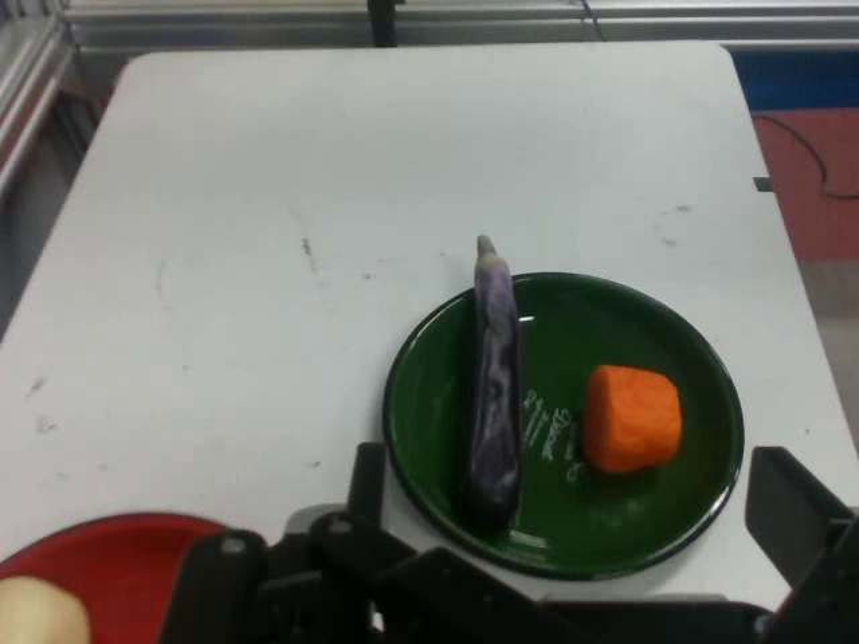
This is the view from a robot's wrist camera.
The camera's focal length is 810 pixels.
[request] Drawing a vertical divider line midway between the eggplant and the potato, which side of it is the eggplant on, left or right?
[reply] Right
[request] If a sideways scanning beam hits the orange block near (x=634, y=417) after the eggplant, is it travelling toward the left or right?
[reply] Right
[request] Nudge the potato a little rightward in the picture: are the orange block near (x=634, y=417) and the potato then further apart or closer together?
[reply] Closer together
